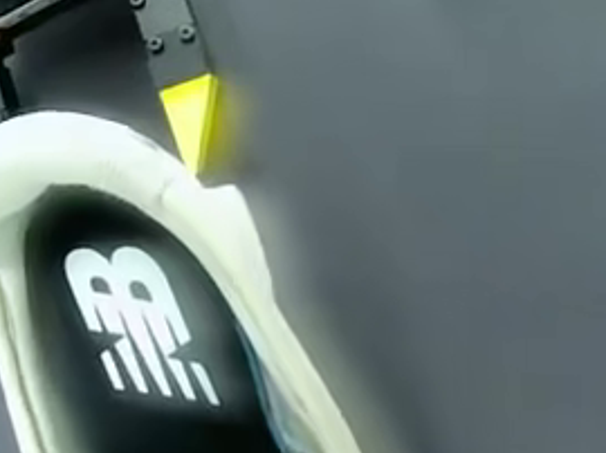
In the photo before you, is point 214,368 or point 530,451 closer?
point 214,368

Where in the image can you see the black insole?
[149, 346]

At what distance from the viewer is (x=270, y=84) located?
205 millimetres

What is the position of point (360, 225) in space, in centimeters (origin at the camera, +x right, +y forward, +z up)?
(2.4, 19.6, 0.1)

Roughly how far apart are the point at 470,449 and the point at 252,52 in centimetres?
20.2

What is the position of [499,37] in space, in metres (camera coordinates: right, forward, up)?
(0.100, 0.213, 0.099)

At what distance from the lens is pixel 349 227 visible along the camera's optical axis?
0.642 ft

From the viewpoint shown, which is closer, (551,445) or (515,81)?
(551,445)

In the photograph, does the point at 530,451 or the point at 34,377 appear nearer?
the point at 34,377

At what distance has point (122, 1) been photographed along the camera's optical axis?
0.687 ft

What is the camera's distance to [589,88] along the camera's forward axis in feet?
0.693

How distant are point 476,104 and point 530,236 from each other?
0.065m

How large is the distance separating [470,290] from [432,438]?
66 millimetres

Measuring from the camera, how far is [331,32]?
20.9 centimetres

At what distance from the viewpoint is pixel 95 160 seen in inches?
3.42

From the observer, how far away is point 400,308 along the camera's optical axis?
19.1 centimetres

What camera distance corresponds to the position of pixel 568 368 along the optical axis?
19.0 centimetres
